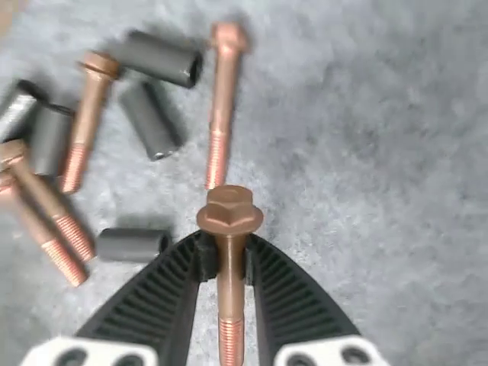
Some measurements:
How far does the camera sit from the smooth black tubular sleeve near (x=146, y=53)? roughly 15.6 centimeters
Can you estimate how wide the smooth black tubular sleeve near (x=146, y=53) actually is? roughly 1.7 centimeters
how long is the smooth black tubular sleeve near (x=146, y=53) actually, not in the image roughly 3.7 centimeters
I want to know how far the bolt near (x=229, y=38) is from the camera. roughly 14.8 centimeters
